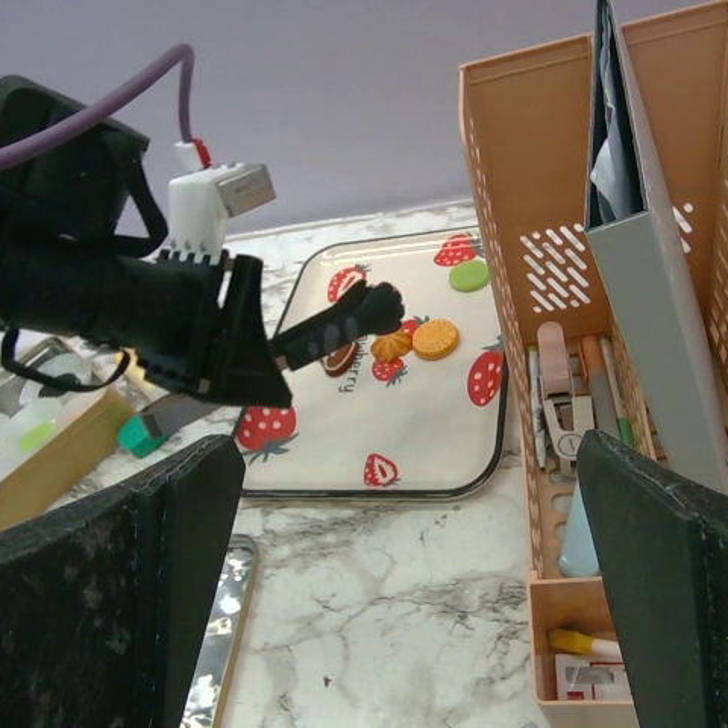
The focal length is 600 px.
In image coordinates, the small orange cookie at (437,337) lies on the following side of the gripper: right.
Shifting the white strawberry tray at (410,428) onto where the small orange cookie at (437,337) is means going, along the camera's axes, 26 millimeters right, 85 millimeters up and 53 millimeters forward.
